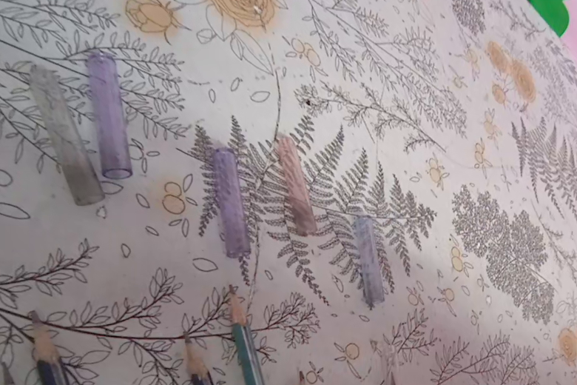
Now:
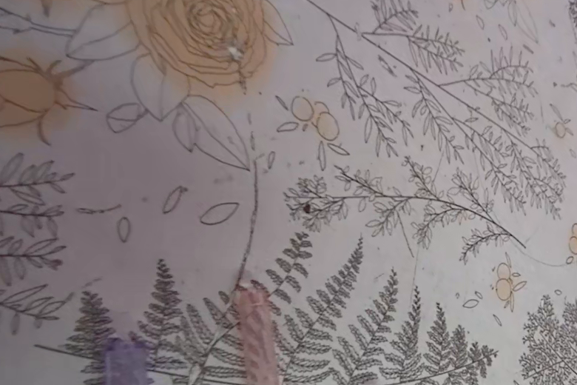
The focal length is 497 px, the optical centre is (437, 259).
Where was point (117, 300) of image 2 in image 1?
[213, 133]
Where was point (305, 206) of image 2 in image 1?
[307, 101]
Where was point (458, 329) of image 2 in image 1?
[409, 193]
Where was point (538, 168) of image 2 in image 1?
[447, 104]
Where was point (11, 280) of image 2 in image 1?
[160, 112]
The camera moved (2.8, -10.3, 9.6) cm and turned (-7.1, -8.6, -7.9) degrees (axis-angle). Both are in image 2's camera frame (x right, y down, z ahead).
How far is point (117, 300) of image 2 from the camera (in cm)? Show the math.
Same point in image 1: (213, 133)
Lens distortion: small, but non-square pixels can throw off triangulation
Estimated depth: about 13.3 cm
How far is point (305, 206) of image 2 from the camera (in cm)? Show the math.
Same point in image 1: (307, 101)
Lens distortion: small, but non-square pixels can throw off triangulation
Estimated depth: about 16.8 cm
